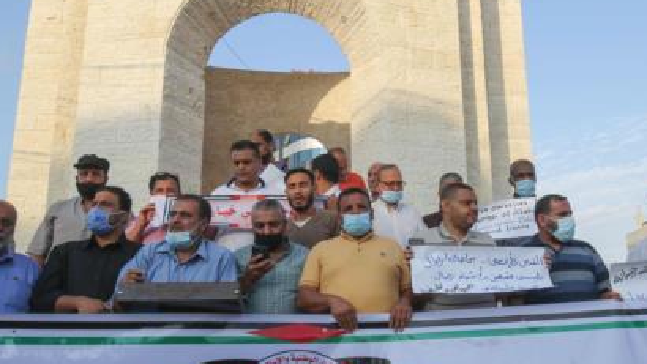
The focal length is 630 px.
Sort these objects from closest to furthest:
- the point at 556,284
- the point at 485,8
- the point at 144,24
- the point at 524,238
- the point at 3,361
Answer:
the point at 3,361, the point at 556,284, the point at 524,238, the point at 144,24, the point at 485,8

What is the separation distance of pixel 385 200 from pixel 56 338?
2.86 meters

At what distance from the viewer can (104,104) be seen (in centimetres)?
1038

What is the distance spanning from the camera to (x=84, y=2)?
12.8 m

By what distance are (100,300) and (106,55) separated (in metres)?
7.68

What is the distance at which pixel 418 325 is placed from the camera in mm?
3040

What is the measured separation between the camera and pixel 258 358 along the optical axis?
114 inches

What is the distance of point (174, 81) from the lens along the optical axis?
428 inches

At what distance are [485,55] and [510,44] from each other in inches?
30.7

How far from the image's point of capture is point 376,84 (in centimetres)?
1113

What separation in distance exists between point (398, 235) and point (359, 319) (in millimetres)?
1971

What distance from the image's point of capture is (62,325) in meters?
2.87

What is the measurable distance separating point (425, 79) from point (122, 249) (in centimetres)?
783

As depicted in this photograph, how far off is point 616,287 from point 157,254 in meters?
2.81

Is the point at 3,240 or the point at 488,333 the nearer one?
the point at 488,333

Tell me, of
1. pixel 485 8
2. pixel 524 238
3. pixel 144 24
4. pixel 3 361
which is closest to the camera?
pixel 3 361

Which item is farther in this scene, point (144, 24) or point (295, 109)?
point (295, 109)

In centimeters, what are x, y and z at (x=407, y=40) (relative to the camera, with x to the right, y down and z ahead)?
(150, -244, 1116)

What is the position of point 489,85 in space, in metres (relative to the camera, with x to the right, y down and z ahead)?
(3.60, -2.04, 13.51)

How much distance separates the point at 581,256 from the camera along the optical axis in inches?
154

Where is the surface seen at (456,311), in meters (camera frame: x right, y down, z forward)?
(0.66, 0.64, 3.03)

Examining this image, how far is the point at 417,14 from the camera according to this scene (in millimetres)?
11387
